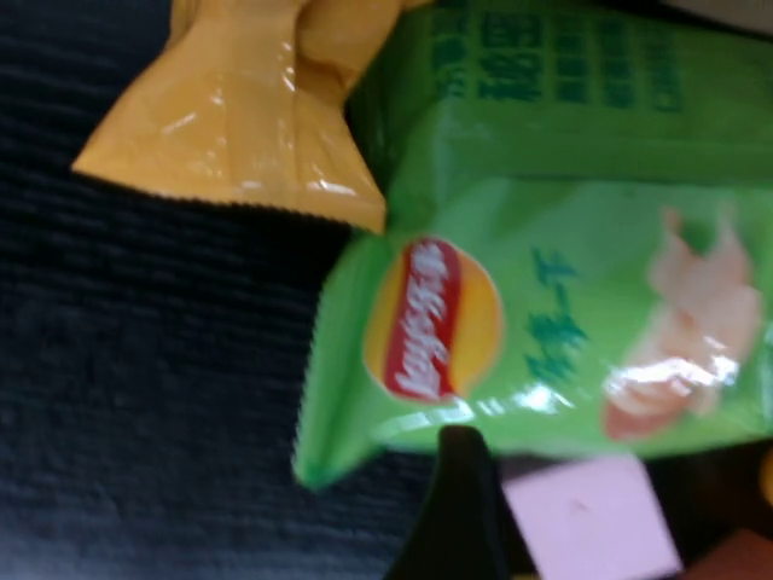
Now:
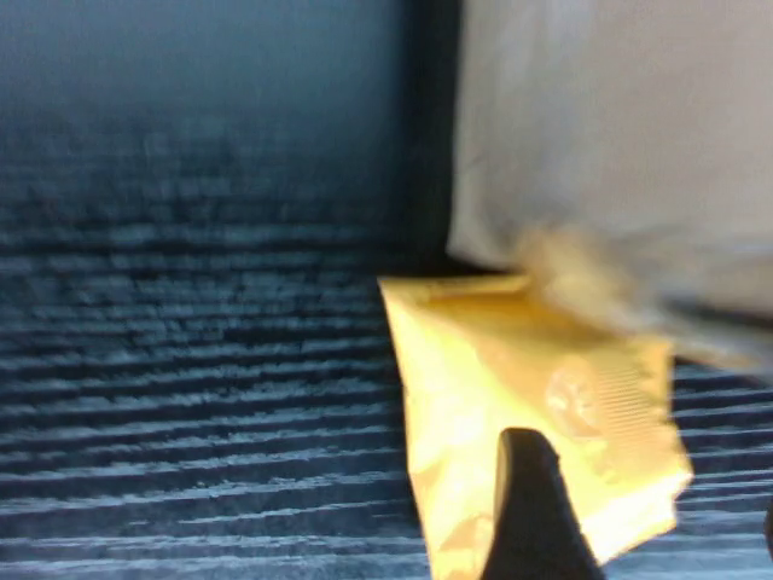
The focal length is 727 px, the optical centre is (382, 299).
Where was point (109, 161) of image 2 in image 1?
out of view
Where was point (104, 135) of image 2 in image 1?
out of view
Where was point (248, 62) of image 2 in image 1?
out of view
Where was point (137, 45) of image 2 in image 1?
out of view
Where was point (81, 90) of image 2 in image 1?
out of view
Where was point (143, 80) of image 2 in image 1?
out of view
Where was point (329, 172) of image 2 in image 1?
out of view
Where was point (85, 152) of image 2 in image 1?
out of view
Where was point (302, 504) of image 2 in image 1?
on the gripper
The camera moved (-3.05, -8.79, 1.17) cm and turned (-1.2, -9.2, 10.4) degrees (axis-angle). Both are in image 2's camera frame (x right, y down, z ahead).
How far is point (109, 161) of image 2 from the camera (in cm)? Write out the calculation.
In image 1: out of view, so can't triangulate
Depth: about 17.0 cm
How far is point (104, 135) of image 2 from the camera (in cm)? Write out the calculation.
In image 1: out of view, so can't triangulate
Depth: about 16.9 cm
